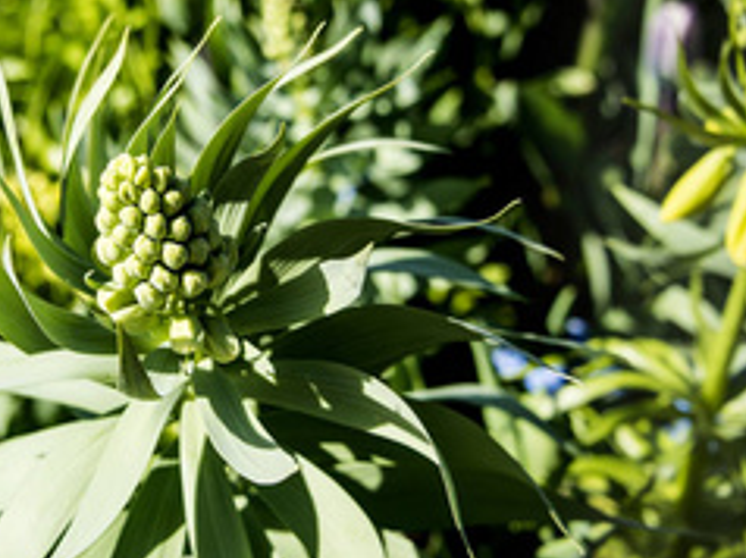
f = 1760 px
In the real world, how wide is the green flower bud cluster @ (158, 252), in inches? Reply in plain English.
Side to side, the width of the green flower bud cluster @ (158, 252) is about 1.7 in.
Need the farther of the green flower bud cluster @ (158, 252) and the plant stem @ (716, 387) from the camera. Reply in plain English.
Of the green flower bud cluster @ (158, 252) and the plant stem @ (716, 387), the one sitting further away is the plant stem.
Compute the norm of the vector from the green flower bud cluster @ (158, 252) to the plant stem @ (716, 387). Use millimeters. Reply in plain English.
The plant stem @ (716, 387) lies at a distance from the green flower bud cluster @ (158, 252) of about 289 mm.
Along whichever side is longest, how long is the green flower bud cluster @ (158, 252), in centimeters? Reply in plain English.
The span of the green flower bud cluster @ (158, 252) along its longest direction is 6.7 cm.
